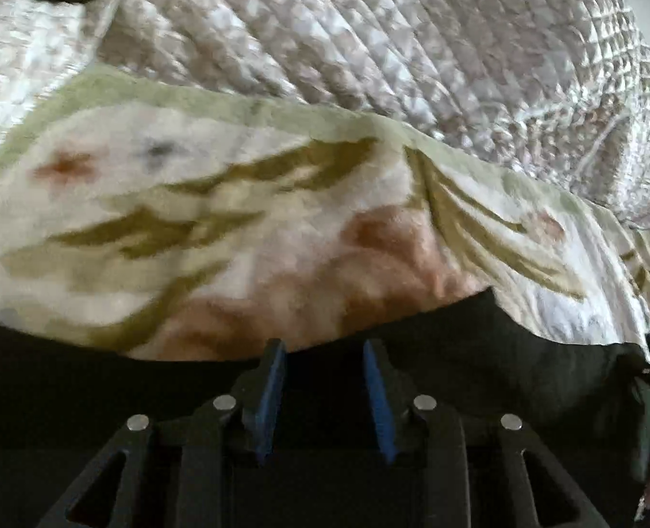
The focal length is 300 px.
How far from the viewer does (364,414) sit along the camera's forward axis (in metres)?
0.111

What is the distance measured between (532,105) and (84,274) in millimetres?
496

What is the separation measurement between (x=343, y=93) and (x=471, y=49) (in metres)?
0.183

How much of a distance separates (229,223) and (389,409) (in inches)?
5.26

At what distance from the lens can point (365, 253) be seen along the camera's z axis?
0.168 meters

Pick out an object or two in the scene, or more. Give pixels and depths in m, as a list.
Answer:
- fleece blanket [229,208]: 0.172 m
- quilted cream bedspread [373,35]: 0.262 m

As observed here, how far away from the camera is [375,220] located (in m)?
0.188

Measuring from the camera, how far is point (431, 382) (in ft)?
0.397

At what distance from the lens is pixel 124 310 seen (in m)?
0.118

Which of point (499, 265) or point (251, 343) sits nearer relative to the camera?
point (251, 343)

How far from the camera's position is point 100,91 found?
0.198 m

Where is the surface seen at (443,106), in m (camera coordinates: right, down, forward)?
(0.153, -0.203, 0.318)

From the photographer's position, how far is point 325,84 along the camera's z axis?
29.7cm

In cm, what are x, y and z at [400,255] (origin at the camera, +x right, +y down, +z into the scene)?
(4.4, -0.5, 16.9)

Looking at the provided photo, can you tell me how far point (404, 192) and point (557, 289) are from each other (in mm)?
178

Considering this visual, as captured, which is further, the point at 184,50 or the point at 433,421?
the point at 184,50

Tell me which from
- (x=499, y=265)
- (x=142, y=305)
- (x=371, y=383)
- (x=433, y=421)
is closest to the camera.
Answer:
(x=433, y=421)

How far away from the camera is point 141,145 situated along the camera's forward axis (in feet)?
0.602
